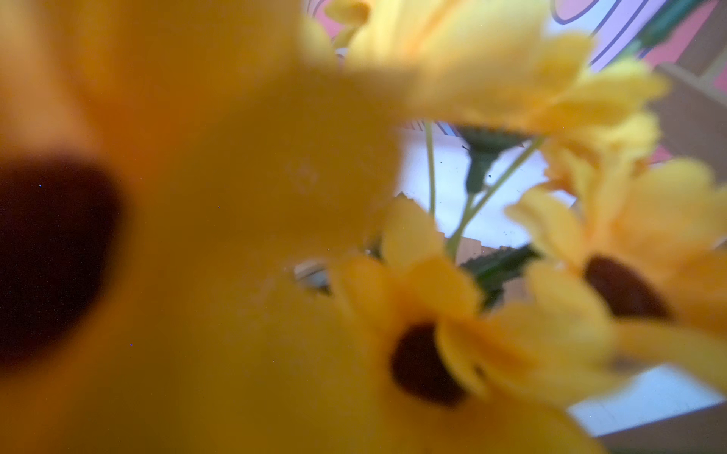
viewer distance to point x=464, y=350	45 mm.
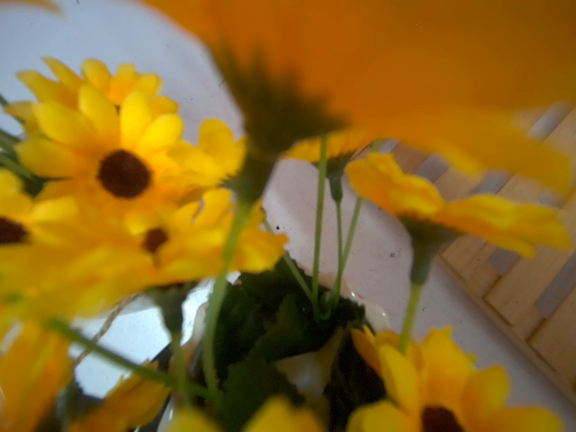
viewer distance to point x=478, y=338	152 mm.
